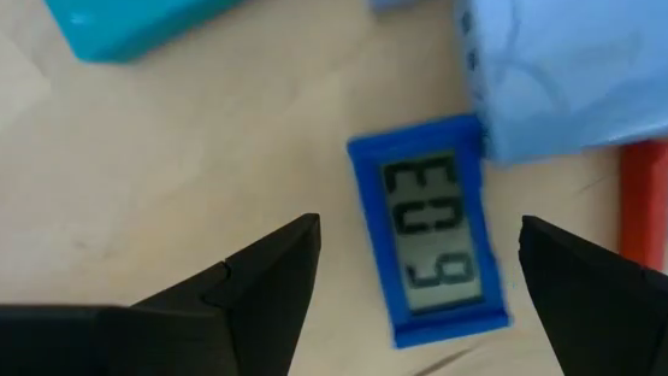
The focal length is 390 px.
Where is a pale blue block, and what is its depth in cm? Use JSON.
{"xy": [595, 63], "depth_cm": 8.9}
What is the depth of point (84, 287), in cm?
12.9
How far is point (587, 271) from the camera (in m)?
0.074
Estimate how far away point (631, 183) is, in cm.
11.7
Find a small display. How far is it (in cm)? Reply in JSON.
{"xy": [432, 231], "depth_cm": 10.9}
